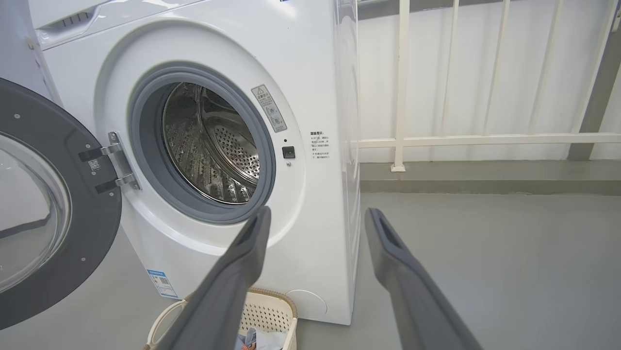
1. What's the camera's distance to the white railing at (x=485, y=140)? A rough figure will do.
Approximately 100 cm.
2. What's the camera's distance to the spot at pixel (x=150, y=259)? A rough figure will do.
Approximately 63 cm.
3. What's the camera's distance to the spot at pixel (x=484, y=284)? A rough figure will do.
Approximately 63 cm.
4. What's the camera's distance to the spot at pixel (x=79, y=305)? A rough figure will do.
Approximately 71 cm.
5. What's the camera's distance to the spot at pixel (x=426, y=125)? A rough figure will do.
Approximately 109 cm.
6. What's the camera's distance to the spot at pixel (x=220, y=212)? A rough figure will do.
Approximately 54 cm.
